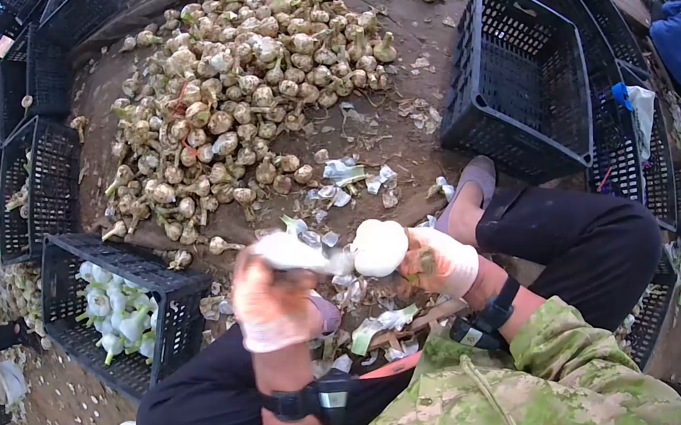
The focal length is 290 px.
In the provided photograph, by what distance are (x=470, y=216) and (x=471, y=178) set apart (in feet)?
0.390

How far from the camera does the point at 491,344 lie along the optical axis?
0.323 meters

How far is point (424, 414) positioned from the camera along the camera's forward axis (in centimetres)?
21.3

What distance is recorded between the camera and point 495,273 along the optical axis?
309mm

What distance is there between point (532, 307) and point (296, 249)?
0.287 metres

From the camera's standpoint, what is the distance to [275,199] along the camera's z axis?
0.677 metres

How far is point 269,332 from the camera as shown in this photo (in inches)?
10.48

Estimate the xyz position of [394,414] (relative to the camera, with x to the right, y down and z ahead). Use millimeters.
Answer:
(63, 214, 256)

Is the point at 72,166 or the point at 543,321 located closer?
the point at 543,321

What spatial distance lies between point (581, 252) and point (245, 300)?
429 millimetres

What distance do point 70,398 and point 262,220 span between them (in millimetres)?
1207

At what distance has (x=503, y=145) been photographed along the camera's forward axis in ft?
1.828

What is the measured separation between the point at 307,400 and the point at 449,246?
9.19 inches

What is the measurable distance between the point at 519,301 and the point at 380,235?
0.631ft

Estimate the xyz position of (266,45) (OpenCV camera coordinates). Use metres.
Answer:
(-0.155, -0.378, 0.564)

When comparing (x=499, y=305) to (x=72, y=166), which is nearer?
(x=499, y=305)

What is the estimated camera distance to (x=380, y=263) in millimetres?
293

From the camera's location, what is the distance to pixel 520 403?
0.169 metres

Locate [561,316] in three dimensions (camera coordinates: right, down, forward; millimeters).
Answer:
(260, 111, 253)

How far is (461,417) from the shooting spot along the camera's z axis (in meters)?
0.190
